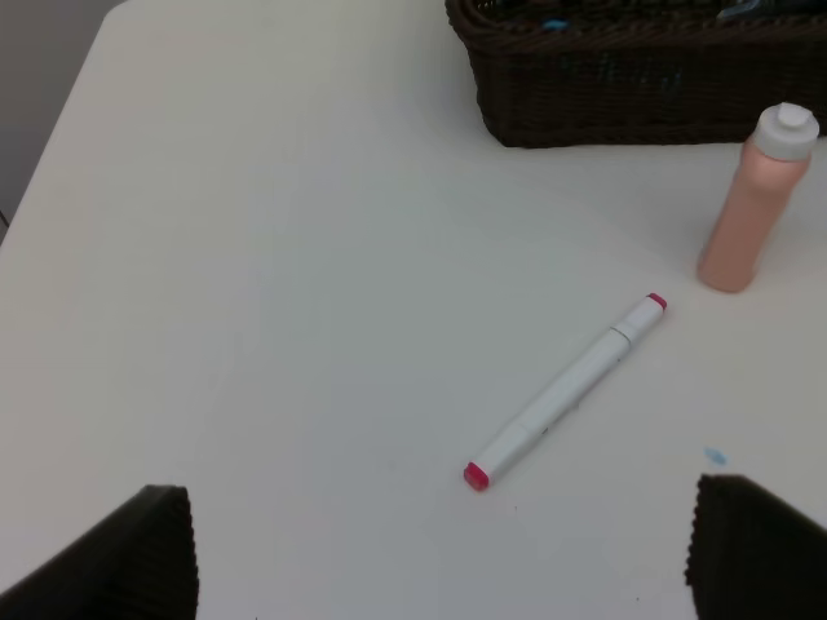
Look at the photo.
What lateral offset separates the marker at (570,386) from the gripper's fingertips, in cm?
Best guess: 7.9 centimeters right.
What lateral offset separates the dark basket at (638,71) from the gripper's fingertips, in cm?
Best guess: 12.9 centimeters right.
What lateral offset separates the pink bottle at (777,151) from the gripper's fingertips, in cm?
Best guess: 17.7 centimeters right.
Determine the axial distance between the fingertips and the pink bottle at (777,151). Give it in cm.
Something like 29.3 centimeters.
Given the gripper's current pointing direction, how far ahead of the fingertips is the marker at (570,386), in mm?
About 269 millimeters.
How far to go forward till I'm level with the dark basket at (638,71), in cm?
About 38.8 centimeters.
